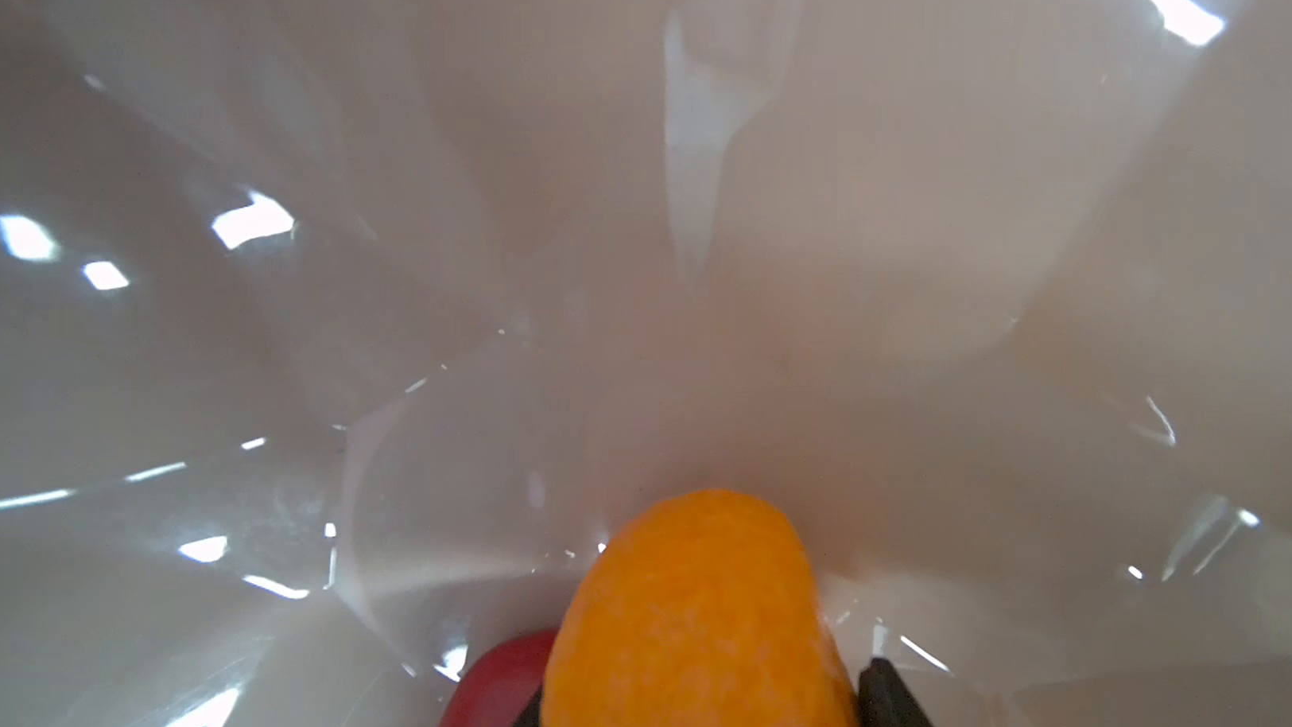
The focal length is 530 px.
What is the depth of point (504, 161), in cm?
6.3
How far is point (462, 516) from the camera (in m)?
0.096
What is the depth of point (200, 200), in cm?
6.0
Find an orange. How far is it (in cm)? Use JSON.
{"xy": [686, 711], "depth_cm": 6.3}
